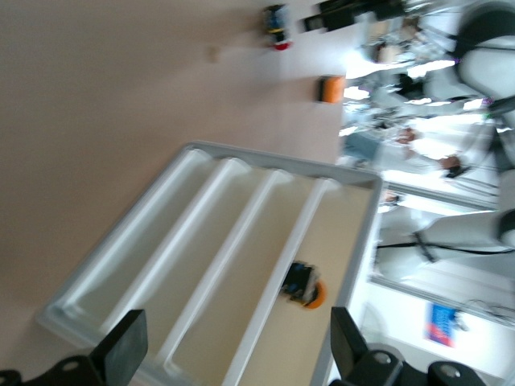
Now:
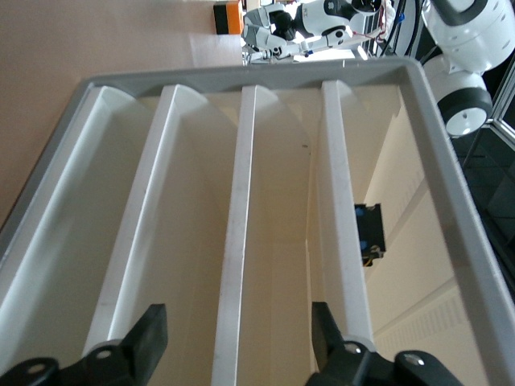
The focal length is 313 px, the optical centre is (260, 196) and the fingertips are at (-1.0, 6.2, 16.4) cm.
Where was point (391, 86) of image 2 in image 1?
[368, 189]
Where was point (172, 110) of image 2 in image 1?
[226, 172]
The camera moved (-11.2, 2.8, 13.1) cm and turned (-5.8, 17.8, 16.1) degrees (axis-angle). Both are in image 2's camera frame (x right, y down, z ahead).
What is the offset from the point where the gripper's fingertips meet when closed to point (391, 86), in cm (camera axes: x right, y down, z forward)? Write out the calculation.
Match in image 1: (368, 189)
Lens distortion: small
Without the rotation = (368, 189) rotated by (5.8, -17.8, -16.1) degrees = (258, 143)
Disparity in x = 258 - 391 = -133 px
Pixels from centre = 258 - 260 = -2 px
Depth = (focal length * move right - pixels from centre * move ahead) / disparity = (313 * (-11.2) - (-2) * 13.1) / (-133) = (-3505.6 - (-26.2)) / (-133) = -3479.4 / (-133) = 26.2 cm
Right of the camera: about 11.1 cm
Down from the camera: about -9.3 cm
Offset = (right, down, depth) - fingertips = (11.1, -9.3, 26.2) - (-1.0, 6.2, 16.4) = (12.1, -15.5, 9.8) cm
If I closed now, would that point be between the fingertips? no
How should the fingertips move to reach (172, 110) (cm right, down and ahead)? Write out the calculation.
Match in image 1: (226, 172)
Lens distortion: small
Without the rotation = (226, 172) rotated by (5.8, -17.8, -16.1) degrees = (110, 162)
Disparity in x = 110 - 172 = -62 px
Pixels from centre = 110 - 260 = -150 px
Depth = (focal length * move right - pixels from centre * move ahead) / disparity = (313 * (-11.2) - (-150) * 13.1) / (-62) = (-3505.6 - (-1965)) / (-62) = -1540.6 / (-62) = 24.8 cm
Right of the camera = (x - centre x) * depth / focal length = (172 - 260) * 24.8 / 313 = -7.0 cm
Down from the camera = (y - centre y) * depth / focal length = (110 - 196) * 24.8 / 313 = -6.8 cm
Offset = (right, down, depth) - fingertips = (-7.0, -6.8, 24.8) - (-1.0, 6.2, 16.4) = (-6.0, -13.0, 8.4) cm
If I closed now, would that point be between the fingertips? no
